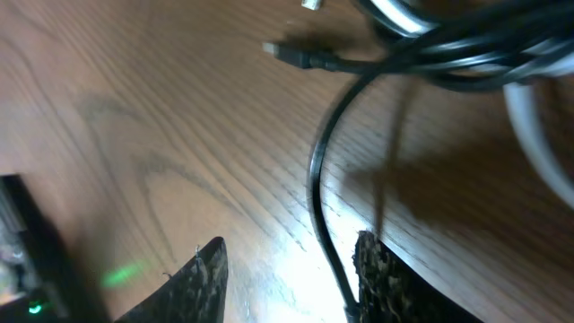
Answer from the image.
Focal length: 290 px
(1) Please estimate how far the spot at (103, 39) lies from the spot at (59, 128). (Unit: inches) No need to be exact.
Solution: Around 5 inches.
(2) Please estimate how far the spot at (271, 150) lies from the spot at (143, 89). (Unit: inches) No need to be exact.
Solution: Around 5 inches.
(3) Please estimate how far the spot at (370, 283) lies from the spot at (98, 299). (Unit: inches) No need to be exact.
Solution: Around 12 inches.
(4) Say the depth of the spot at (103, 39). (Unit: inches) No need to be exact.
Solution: Around 9 inches.
